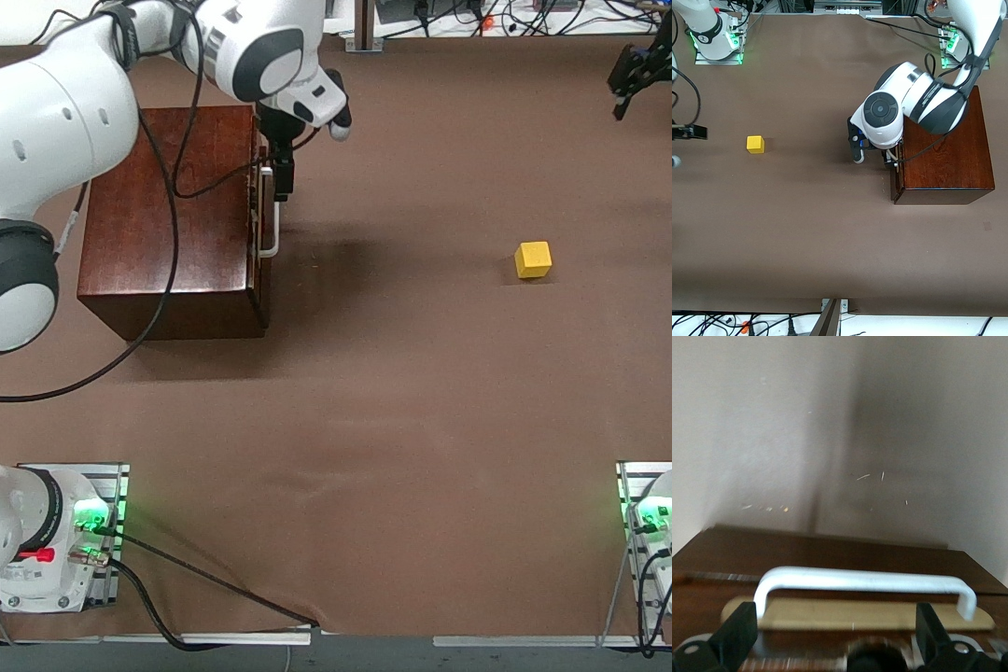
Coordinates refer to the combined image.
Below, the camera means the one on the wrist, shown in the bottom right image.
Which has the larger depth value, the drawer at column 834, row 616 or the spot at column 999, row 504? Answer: the spot at column 999, row 504
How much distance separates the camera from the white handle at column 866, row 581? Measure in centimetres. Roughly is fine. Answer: around 20 centimetres
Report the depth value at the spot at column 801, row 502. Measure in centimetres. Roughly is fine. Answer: around 33 centimetres
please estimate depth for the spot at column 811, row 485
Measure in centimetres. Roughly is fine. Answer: around 33 centimetres
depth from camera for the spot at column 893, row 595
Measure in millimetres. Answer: around 229 millimetres
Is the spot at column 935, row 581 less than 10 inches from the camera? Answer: yes
